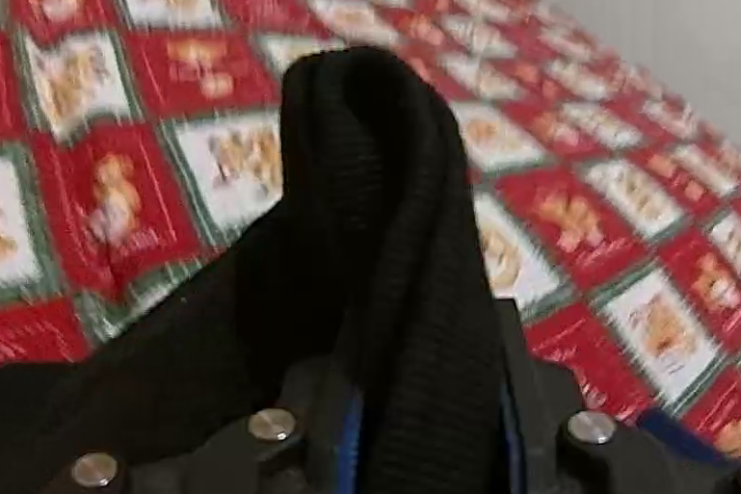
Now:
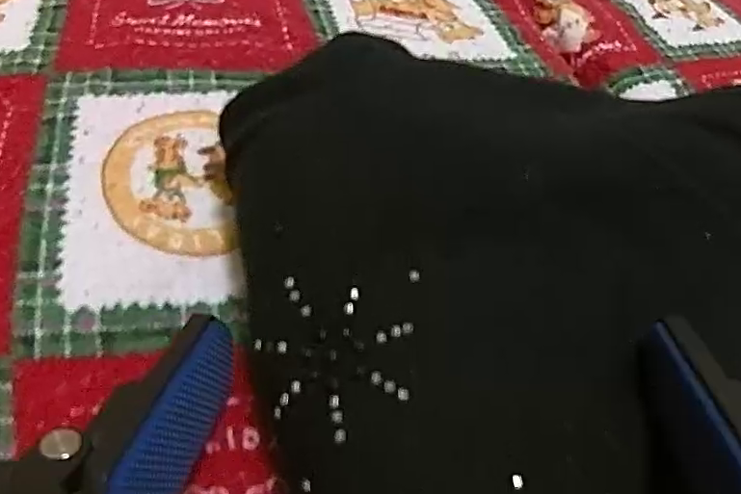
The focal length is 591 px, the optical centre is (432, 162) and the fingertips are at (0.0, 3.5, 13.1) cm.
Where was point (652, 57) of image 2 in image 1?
[190, 249]
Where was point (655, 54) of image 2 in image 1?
[195, 243]
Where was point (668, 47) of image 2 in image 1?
[213, 230]
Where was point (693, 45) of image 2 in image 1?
[244, 221]
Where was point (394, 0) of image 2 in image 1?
out of view
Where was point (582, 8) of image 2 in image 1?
[133, 188]
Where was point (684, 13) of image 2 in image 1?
[255, 171]
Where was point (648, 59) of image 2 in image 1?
[183, 253]
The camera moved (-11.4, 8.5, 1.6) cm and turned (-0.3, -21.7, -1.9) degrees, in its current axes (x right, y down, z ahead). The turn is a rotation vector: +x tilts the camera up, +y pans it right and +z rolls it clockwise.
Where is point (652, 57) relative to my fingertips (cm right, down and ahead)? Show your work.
Same point in image 1: (190, 249)
Lens distortion: too large to triangulate
Depth ≈ 25.8 cm
Right of the camera ≈ 10.3 cm
Down from the camera ≈ -4.9 cm
From the fingertips = (right, down, depth) − fingertips = (10.3, -4.9, 25.8) − (0.0, 3.5, 13.1) = (10.3, -8.4, 12.7) cm
Between the fingers? no
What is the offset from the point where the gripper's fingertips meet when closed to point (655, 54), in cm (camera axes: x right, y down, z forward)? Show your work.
Same point in image 1: (195, 243)
Lens distortion: too large to triangulate
Depth ≈ 26.0 cm
Right of the camera ≈ 10.5 cm
Down from the camera ≈ -5.1 cm
From the fingertips = (right, down, depth) − fingertips = (10.5, -5.1, 26.0) − (0.0, 3.5, 13.1) = (10.5, -8.6, 12.9) cm
Between the fingers? no
